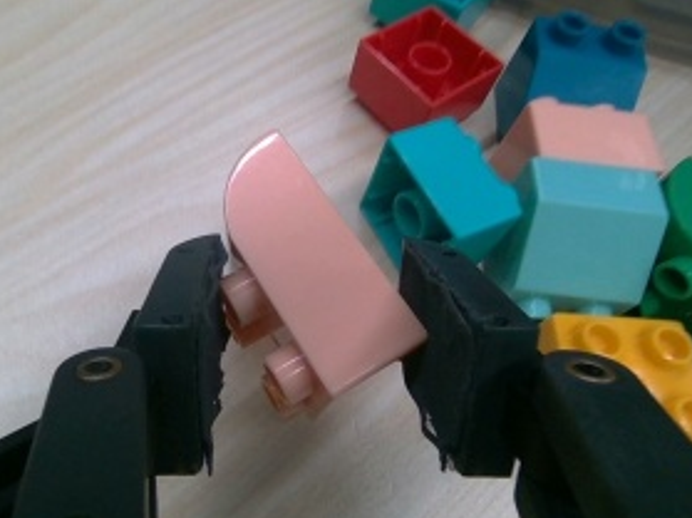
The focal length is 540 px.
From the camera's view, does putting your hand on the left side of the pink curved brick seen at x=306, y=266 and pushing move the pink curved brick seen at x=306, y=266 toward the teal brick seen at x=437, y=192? yes
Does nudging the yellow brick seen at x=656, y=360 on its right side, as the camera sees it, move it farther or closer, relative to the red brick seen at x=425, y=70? closer
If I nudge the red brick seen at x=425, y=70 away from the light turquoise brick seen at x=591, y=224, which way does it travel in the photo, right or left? left
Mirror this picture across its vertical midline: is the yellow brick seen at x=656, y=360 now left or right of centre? left
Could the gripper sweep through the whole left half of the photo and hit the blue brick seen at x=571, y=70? no
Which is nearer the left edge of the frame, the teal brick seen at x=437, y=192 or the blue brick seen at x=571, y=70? the teal brick
